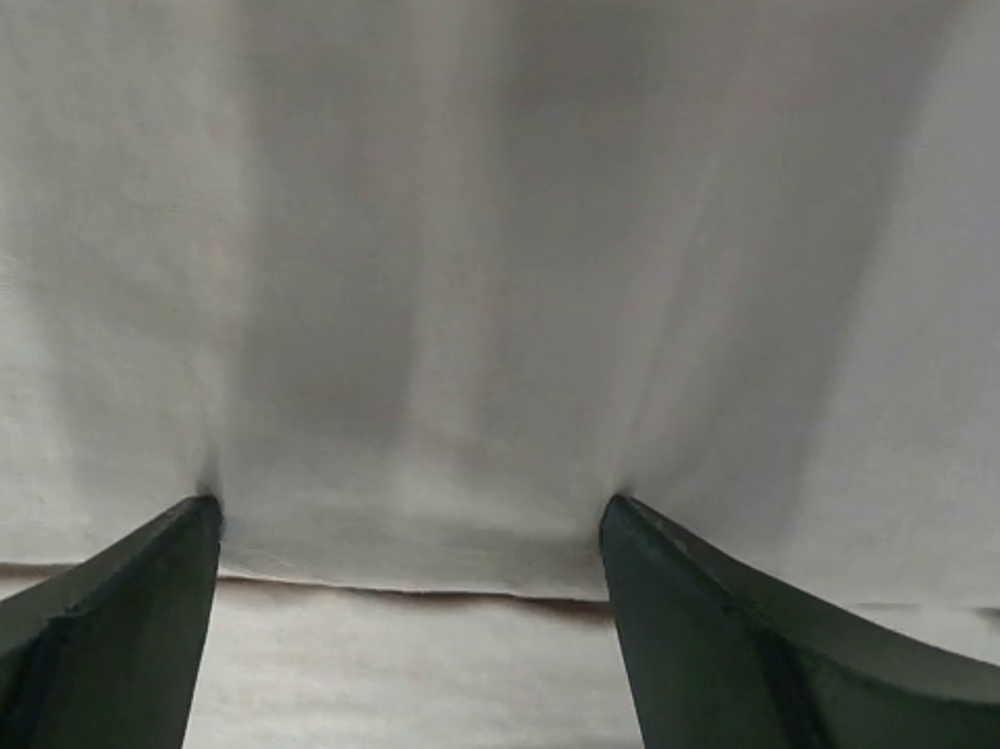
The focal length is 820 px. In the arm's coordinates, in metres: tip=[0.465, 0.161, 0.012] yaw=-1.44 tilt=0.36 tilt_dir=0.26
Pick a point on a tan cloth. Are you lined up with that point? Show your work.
Tan cloth: at (416, 737)
Where the gripper would land: (408, 511)
Error right in the picture ~ 0.002 m
Error up in the picture ~ -0.065 m
Picture right, in the arm's axes = (cos(yaw), sin(yaw)) = (cos(-1.44), sin(-1.44)) = (0.130, -0.991)
Picture up, in the arm's axes = (-sin(yaw), cos(yaw)) = (0.991, 0.130)
Move = error right * picture right + error up * picture up = 0.002 * (0.130, -0.991) + (-0.065) * (0.991, 0.130) = (-0.064, -0.010) m
Target = tip + move = (0.465, 0.161) + (-0.064, -0.010) = (0.401, 0.151) m
Length of the move = sqrt((-0.064)**2 + (-0.010)**2) = 0.065 m
Lined up (within 0.02 m)? 0.065 >= 0.02, so no
